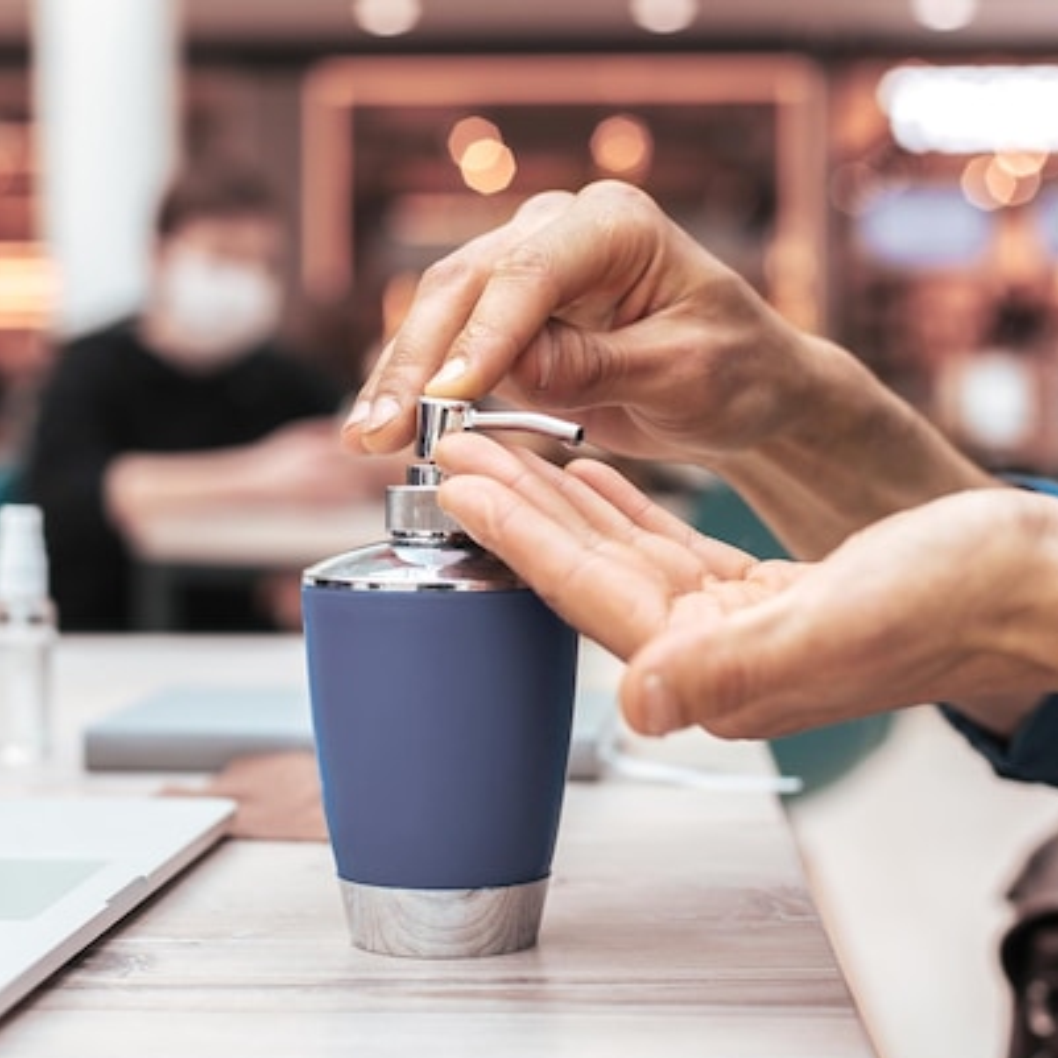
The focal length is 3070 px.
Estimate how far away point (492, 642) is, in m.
1.37
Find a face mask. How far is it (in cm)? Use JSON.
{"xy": [217, 307], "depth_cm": 358.4}
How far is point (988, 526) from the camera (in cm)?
134.5
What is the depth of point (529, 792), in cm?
138.8
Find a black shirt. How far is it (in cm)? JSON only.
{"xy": [151, 420], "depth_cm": 359.2}
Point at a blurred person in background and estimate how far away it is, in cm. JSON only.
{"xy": [186, 412], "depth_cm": 362.2}
